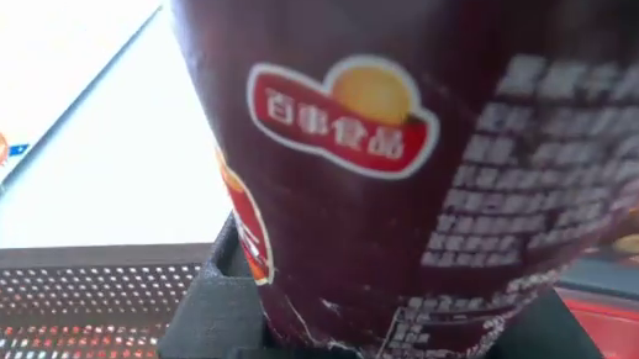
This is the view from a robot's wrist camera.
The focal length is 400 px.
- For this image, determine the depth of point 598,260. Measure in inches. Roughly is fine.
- About 9 in from the camera.
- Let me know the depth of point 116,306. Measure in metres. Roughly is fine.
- It's 0.35 m away.
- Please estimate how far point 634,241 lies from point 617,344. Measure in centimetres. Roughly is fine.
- Around 6 cm.
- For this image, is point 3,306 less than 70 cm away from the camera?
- Yes.
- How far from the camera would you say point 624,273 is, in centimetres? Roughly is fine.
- It's roughly 21 cm from the lens.
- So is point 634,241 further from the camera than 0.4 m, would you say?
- No.
